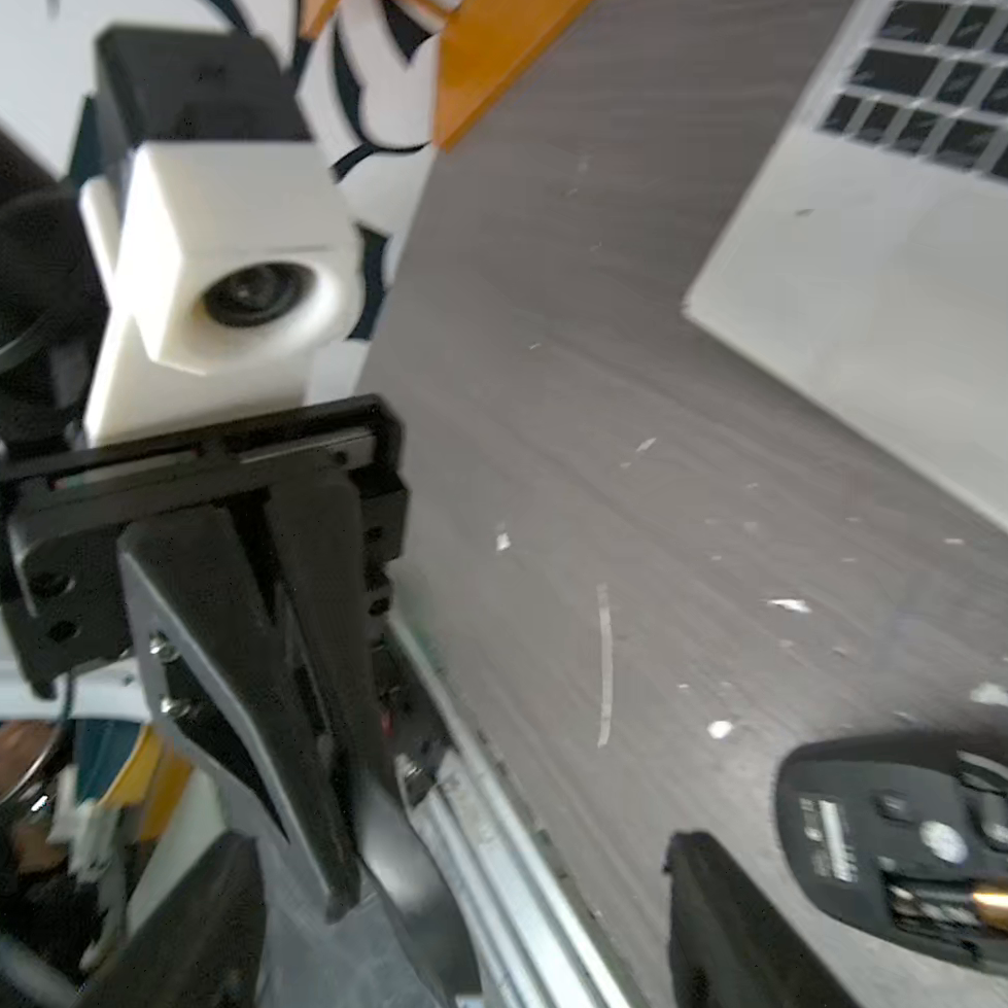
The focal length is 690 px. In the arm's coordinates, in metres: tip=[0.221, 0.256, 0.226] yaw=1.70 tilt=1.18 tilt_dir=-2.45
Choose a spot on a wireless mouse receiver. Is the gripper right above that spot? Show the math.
Wireless mouse receiver: at (934, 847)
Going straight down, the gripper lands at: (480, 864)
Offset right in the picture ≈ -0.015 m (measured in the arm's xy plane; from this camera angle, the point appears right of the landing spot)
Offset up in the picture ≈ -0.002 m
Picture right, in the arm's axes = (cos(yaw), sin(yaw)) = (cos(1.70), sin(1.70)) = (-0.129, 0.992)
Picture up, in the arm's axes = (-sin(yaw), cos(yaw)) = (-0.992, -0.129)
Move = offset right × picture right + offset up × picture up = -0.015 × (-0.129, 0.992) + (-0.002) × (-0.992, -0.129) = (0.004, -0.015) m
New position = tip + move = (0.221, 0.256) + (0.004, -0.015) = (0.225, 0.241) m
Distance to move = √(0.004² + (-0.015)²) = 0.016 m
Lined up (within 0.02 m)? 0.016 < 0.02, so yes
